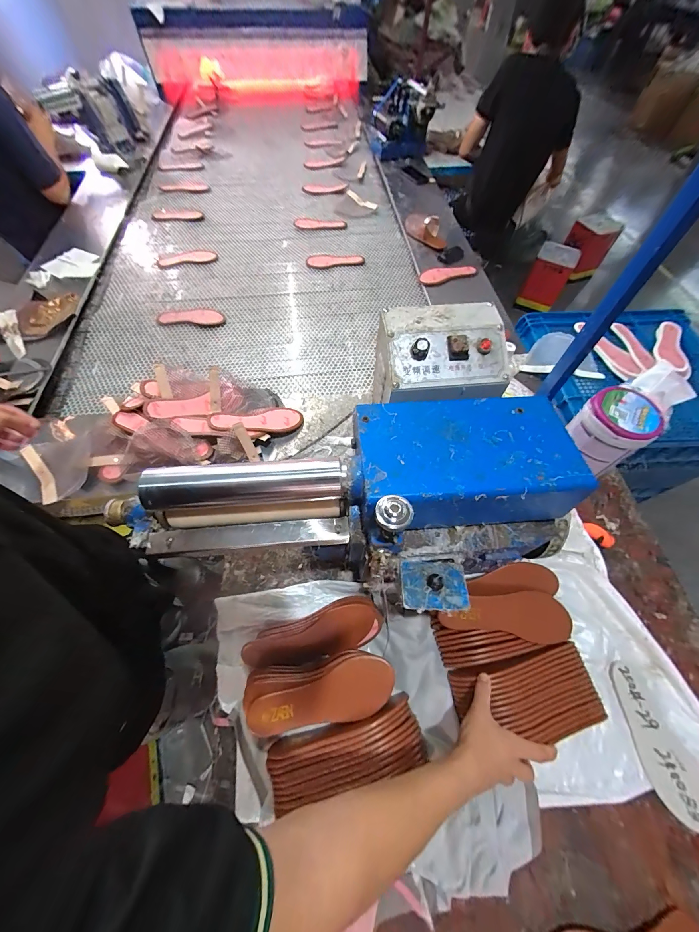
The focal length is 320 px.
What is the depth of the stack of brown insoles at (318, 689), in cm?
51.3
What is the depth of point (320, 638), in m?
0.54
